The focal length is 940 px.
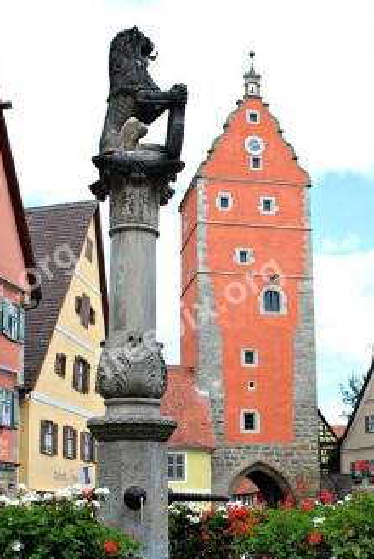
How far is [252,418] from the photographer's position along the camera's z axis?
42.1 m

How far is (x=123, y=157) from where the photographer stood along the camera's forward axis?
739 cm

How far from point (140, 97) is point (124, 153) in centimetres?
52

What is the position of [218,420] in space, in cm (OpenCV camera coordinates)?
(139, 625, 4144)

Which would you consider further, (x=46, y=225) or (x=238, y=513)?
(x=46, y=225)

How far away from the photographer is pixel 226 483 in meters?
41.0

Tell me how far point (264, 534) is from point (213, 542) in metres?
4.39

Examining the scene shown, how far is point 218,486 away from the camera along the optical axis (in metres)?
40.8

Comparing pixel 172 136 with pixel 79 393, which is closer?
pixel 172 136

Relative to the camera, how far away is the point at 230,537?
28.3 feet

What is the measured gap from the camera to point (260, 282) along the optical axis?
43744mm

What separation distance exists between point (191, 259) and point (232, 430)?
27.7 feet

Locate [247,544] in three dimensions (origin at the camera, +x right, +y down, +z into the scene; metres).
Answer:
(0.30, 1.31, 4.57)

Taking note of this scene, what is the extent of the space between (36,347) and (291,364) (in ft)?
62.5

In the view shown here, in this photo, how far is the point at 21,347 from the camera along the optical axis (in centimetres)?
2472

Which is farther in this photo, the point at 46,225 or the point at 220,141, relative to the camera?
the point at 220,141

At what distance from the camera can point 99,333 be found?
30.7 m

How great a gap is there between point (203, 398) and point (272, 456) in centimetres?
410

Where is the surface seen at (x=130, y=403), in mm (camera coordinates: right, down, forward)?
(-422, 916, 6929)

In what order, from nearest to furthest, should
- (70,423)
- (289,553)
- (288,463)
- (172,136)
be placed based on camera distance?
(289,553), (172,136), (70,423), (288,463)

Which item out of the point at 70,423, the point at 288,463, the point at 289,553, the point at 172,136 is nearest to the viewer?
the point at 289,553

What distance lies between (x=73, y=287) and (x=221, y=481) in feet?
52.9

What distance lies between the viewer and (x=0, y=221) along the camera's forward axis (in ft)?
79.8
